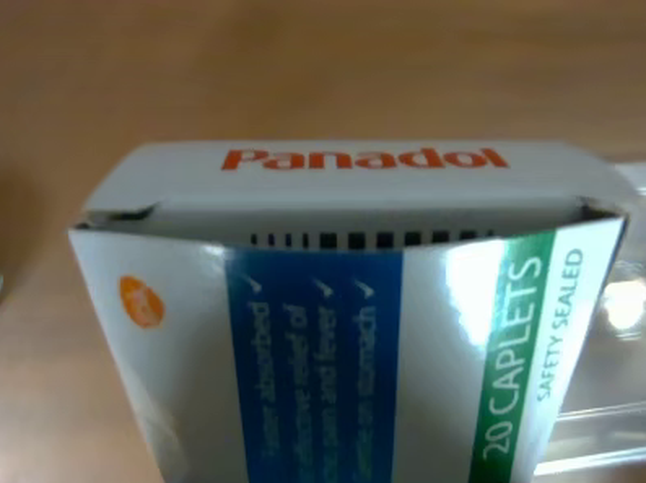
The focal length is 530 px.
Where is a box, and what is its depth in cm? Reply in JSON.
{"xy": [345, 285], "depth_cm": 4.7}
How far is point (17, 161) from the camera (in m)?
0.250
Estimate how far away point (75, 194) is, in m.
0.259
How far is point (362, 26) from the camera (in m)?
0.255
